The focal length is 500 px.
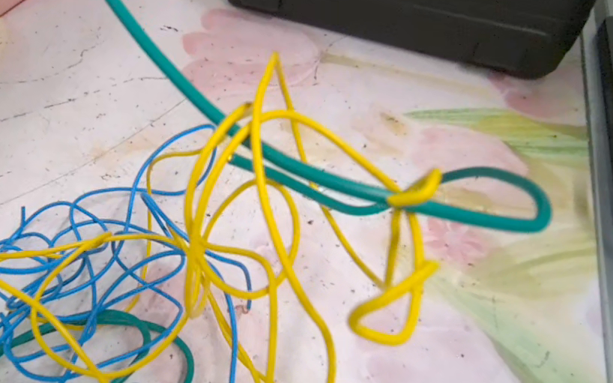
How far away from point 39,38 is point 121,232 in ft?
0.618

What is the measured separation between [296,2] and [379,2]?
58mm

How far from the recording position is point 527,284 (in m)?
0.260

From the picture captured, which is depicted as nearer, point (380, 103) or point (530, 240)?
point (530, 240)

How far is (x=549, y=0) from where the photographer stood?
0.332 metres

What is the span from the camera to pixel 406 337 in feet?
0.726

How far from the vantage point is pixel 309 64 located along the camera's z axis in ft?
1.163

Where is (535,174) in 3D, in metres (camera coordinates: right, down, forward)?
(0.119, -0.007, 0.311)

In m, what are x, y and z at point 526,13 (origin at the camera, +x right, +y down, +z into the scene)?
(0.122, -0.096, 0.338)

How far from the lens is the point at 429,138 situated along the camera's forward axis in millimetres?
319

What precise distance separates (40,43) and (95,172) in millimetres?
135

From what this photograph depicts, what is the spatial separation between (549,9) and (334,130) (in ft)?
0.450

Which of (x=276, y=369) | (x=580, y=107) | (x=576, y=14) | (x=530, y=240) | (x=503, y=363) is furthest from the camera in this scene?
(x=580, y=107)

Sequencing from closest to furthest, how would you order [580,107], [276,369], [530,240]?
[276,369] → [530,240] → [580,107]

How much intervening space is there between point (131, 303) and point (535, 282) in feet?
0.611

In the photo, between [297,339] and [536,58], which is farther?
[536,58]

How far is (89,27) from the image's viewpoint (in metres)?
0.354

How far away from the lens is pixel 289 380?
0.206 m

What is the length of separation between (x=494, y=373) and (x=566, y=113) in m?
0.186

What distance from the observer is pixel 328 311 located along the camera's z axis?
23.1cm

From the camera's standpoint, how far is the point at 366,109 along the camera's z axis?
330 millimetres

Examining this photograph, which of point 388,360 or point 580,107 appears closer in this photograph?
point 388,360

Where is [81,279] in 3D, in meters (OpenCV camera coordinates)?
(-0.106, 0.039, 0.218)
